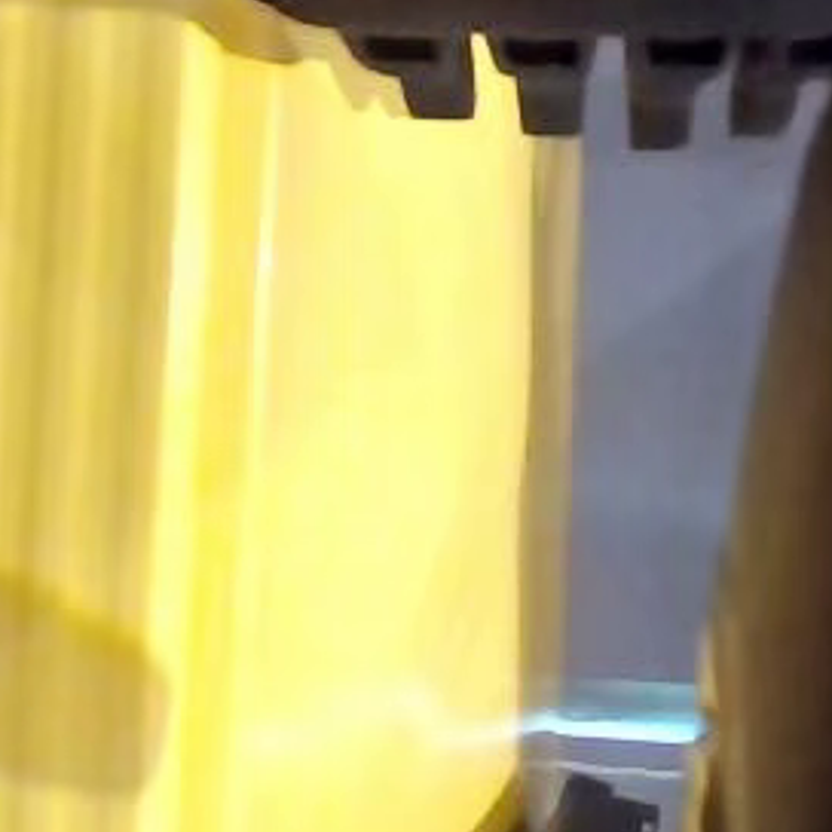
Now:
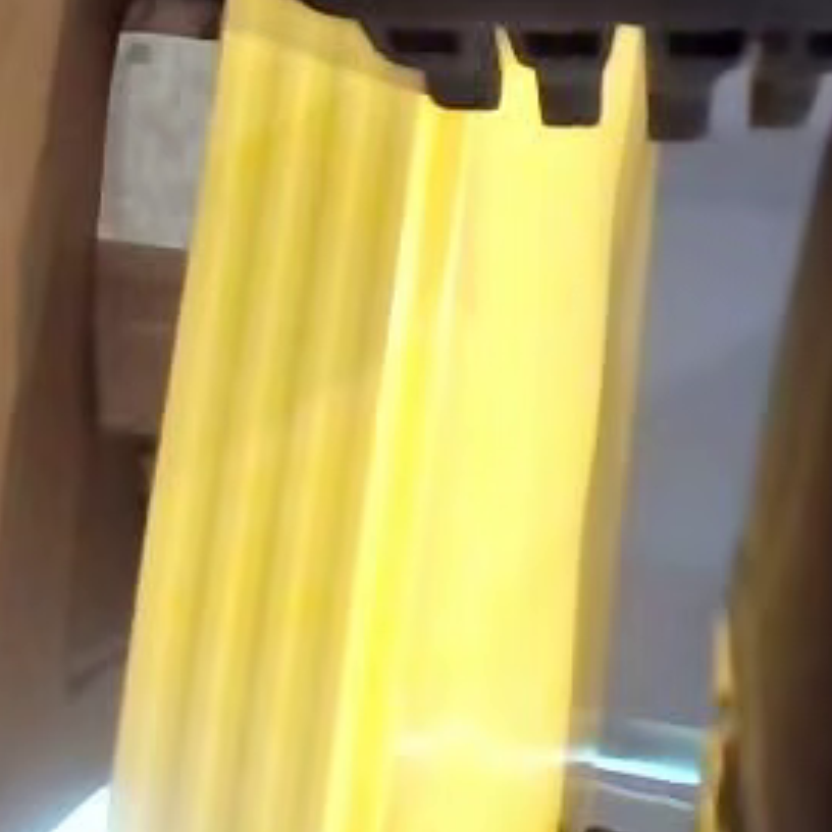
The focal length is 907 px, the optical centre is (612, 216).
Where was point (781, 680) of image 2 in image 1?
on the gripper
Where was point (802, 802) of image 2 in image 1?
on the gripper
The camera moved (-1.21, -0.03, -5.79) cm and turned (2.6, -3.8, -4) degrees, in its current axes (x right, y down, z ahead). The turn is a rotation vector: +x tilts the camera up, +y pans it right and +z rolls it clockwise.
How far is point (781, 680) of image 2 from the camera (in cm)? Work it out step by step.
Match in image 1: it moves with the camera, so can't triangulate
Depth by eye ≈ 7.0 cm
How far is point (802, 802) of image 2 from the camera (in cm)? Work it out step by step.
Match in image 1: it moves with the camera, so can't triangulate
Depth by eye ≈ 6.8 cm
